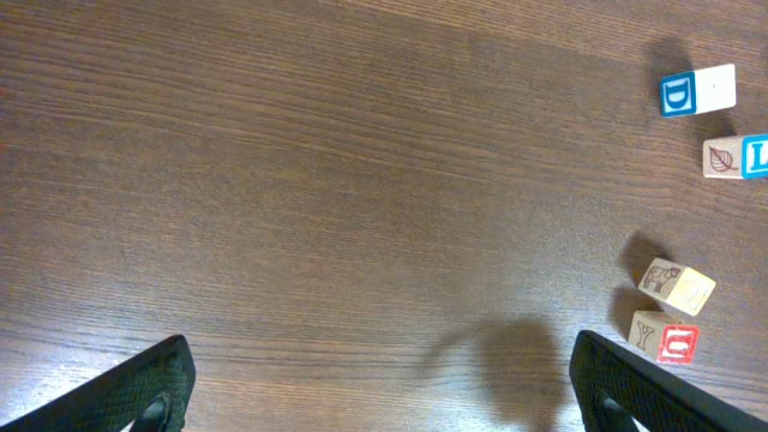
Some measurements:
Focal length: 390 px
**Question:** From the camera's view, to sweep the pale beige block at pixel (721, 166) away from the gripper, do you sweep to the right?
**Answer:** Yes

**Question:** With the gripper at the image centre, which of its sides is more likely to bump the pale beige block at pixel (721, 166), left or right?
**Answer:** Right

